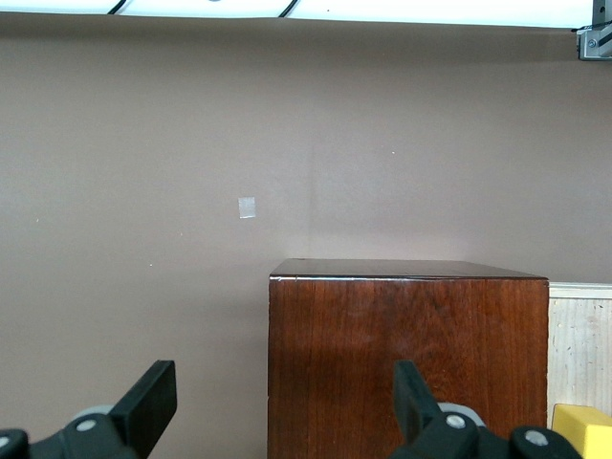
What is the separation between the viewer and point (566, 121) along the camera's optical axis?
1.789 ft

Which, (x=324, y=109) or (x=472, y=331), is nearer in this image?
(x=472, y=331)

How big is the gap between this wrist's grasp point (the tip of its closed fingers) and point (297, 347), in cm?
17.6

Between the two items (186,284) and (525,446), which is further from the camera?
(186,284)

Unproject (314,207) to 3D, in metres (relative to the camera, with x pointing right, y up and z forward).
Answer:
(0.008, 0.038, 0.546)

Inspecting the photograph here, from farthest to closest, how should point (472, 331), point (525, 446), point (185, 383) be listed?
point (185, 383) → point (472, 331) → point (525, 446)

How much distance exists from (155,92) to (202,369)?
417 millimetres

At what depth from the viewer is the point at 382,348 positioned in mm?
335

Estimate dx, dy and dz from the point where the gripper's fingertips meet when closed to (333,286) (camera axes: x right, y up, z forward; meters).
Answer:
(0.032, 0.014, 0.172)

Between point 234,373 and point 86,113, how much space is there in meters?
0.45

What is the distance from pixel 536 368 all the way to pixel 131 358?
52.0cm

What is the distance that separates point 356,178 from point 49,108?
1.539 ft

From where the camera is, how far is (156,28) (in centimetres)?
54.7

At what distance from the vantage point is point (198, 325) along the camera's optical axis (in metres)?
0.55

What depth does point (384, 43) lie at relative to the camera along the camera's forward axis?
1.791 feet

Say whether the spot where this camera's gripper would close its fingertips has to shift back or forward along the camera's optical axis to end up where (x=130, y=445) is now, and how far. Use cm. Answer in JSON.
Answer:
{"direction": "back", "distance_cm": 4.9}

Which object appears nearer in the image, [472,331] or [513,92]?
[472,331]

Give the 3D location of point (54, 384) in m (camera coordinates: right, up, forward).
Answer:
(-0.377, -0.225, 0.546)

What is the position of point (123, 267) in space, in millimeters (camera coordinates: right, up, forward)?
(-274, -50, 546)

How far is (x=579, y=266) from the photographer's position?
1.784 feet

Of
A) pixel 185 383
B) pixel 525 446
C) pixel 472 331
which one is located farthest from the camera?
pixel 185 383

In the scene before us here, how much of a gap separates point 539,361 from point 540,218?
28.5 centimetres

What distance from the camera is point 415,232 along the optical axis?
54.5cm

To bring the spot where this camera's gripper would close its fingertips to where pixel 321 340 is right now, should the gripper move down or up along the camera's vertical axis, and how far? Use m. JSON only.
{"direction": "down", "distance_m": 0.035}

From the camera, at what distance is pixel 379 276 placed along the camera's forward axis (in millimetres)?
339

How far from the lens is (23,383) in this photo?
54.5 centimetres

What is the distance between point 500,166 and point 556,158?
0.08 m
